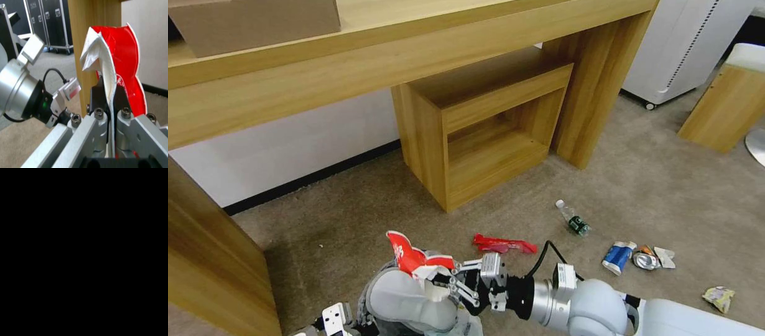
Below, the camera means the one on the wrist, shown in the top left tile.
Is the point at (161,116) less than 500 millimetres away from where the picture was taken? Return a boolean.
false
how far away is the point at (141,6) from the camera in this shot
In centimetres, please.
It's 83.5 centimetres away.
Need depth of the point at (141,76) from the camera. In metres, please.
0.976 metres, roughly.
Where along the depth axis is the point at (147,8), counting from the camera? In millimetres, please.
Roughly 806 millimetres.
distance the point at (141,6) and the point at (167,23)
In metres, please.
Approximately 0.219 metres.
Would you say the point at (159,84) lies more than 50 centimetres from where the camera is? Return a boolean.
true
